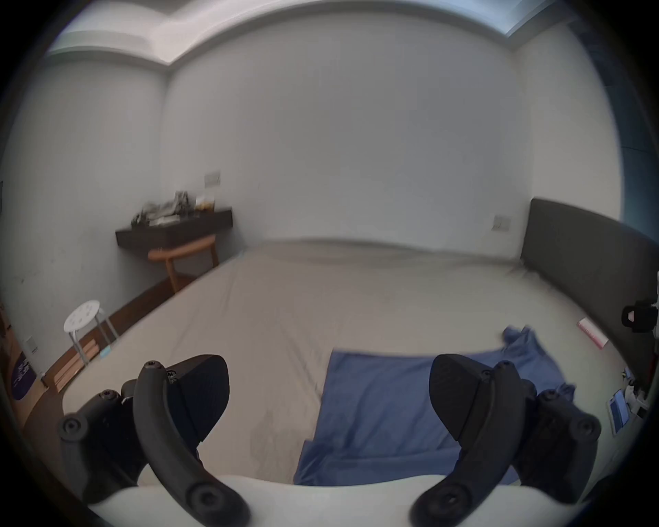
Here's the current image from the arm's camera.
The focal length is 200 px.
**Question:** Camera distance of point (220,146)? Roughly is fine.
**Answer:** 116 cm

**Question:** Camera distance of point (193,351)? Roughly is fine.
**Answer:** 40 cm

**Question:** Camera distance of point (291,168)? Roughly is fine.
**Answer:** 116 cm

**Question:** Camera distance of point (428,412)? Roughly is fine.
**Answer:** 28 cm

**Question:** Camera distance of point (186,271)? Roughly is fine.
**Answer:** 156 cm

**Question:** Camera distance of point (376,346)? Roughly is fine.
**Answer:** 46 cm

